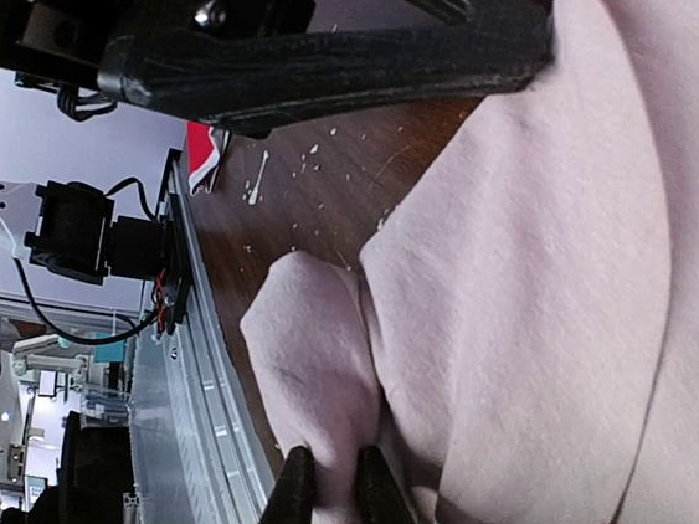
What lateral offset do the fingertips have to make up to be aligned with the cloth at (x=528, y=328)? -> Roughly 31 mm right for the cloth at (x=528, y=328).
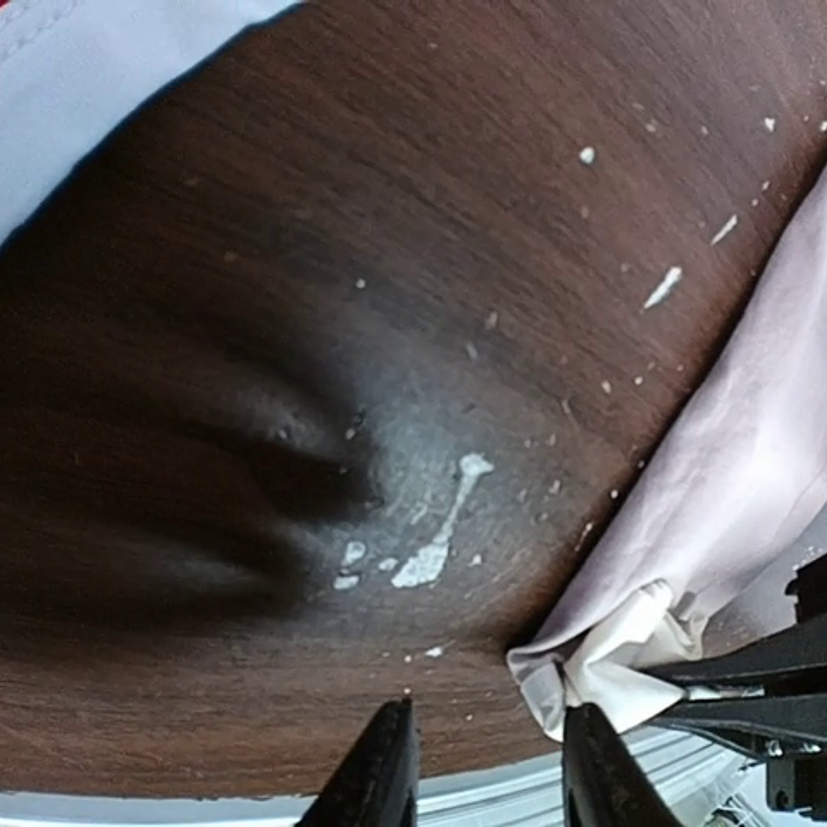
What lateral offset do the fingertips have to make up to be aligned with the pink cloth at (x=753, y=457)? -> Roughly 67 mm right for the pink cloth at (x=753, y=457).
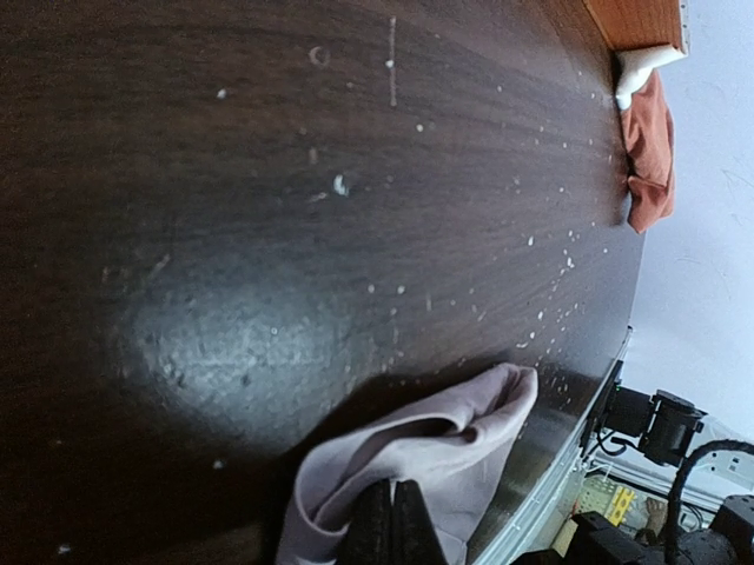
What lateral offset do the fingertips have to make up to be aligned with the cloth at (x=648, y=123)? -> Roughly 197 mm right for the cloth at (x=648, y=123).
